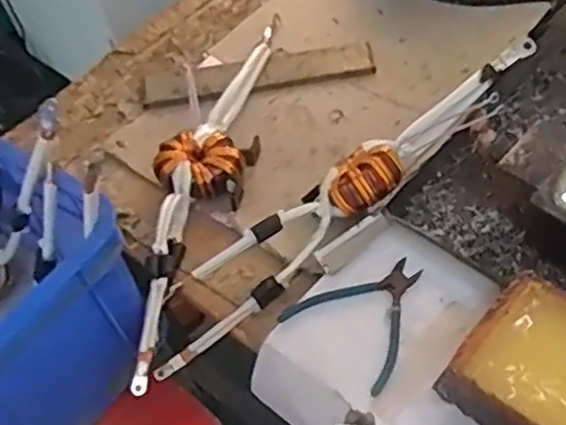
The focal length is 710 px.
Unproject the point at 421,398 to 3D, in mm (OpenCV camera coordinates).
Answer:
(128, 172, 642)

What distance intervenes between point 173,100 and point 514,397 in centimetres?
60.2

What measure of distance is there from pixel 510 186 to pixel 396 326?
214mm

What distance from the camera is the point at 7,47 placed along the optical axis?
78.37 inches

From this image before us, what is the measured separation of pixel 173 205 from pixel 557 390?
0.468 m

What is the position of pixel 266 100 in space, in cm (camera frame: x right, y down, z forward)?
(-1.7, -14.3, 95.1)

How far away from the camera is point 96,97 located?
1001mm

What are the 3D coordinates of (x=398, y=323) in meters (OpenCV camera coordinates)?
(0.114, 0.109, 0.694)

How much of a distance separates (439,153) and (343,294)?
20.3cm

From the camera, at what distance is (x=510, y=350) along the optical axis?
586 mm

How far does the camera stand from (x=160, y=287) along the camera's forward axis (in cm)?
76.0

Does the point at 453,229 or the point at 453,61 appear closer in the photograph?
the point at 453,229

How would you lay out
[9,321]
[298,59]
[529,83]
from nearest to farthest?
[9,321]
[529,83]
[298,59]

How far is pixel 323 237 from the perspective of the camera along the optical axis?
760mm

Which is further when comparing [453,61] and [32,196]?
[453,61]

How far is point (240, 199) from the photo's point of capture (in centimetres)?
84.5

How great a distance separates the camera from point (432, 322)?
2.288ft

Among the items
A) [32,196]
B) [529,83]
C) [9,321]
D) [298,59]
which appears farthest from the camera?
[298,59]

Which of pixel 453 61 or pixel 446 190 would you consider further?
pixel 453 61

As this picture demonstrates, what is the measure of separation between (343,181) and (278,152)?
168 mm

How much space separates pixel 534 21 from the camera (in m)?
0.877

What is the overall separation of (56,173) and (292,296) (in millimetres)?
255

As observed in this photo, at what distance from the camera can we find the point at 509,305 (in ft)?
2.018
